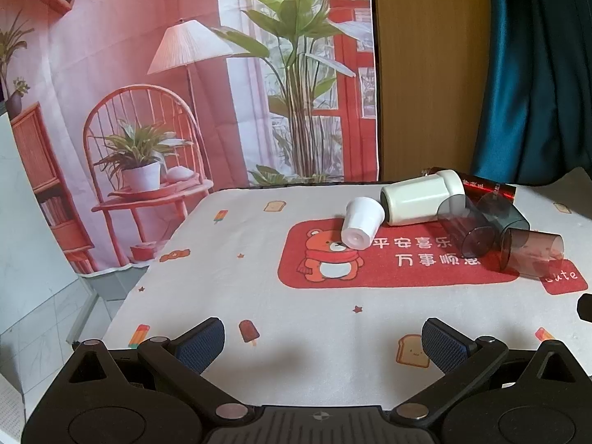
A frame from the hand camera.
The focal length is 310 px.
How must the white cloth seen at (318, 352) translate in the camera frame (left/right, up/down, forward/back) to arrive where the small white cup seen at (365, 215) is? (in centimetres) right 7.0 cm; up 16.4 cm; forward 13.0 cm
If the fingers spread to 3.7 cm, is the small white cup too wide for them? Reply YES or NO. YES
